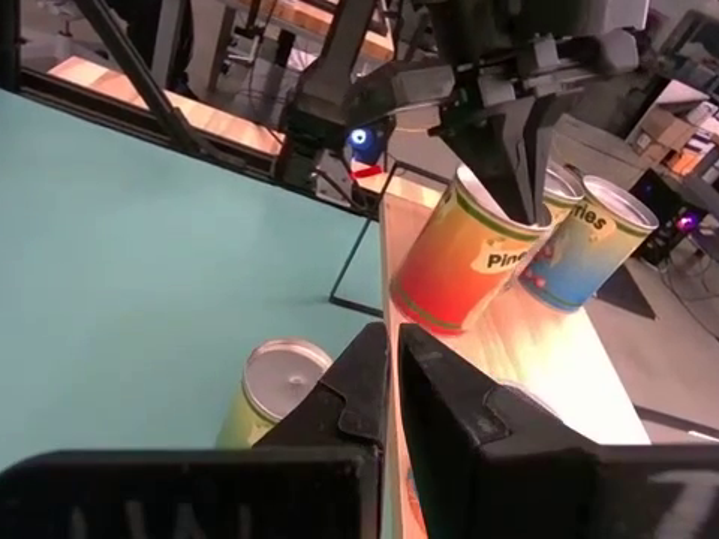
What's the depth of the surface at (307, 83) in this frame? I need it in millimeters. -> 554 millimeters
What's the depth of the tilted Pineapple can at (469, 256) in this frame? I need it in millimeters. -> 307 millimeters
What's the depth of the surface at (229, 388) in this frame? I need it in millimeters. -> 412 millimeters
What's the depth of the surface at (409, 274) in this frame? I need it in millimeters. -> 342 millimeters
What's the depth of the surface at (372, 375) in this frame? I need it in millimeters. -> 79 millimeters
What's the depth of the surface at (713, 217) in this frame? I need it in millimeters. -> 3340 millimeters
